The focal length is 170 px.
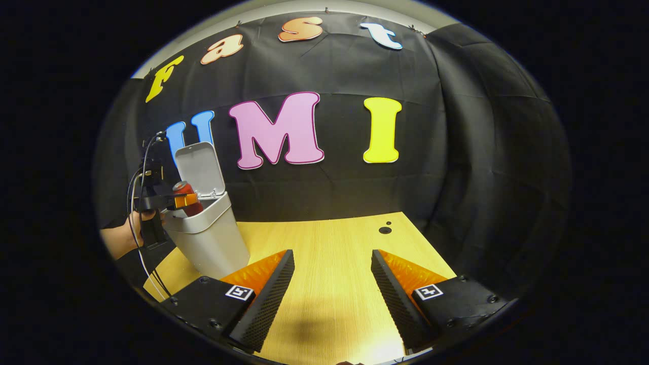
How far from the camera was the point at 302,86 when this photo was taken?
1.684 ft

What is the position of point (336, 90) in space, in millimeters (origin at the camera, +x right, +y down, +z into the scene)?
(38, -434, 535)

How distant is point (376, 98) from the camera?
1.842 ft

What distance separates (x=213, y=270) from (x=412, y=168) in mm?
925

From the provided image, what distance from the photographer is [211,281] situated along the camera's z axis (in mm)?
63

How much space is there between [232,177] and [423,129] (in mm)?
920

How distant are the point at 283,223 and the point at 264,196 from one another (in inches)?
6.88

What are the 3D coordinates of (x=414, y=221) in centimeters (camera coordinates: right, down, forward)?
(50.7, 22.5, 81.8)

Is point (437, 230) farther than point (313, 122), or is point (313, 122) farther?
point (437, 230)

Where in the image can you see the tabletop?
(329,248)

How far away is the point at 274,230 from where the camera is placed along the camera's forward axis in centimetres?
67.9

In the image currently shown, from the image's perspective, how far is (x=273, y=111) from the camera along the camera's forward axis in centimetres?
53.3

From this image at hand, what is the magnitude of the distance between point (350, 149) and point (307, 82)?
36.2 centimetres

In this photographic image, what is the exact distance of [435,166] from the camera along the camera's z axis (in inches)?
27.82

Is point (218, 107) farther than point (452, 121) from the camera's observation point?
No

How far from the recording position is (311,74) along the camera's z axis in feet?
1.640

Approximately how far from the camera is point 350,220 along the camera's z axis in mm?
747

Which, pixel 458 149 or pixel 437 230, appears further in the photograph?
pixel 437 230
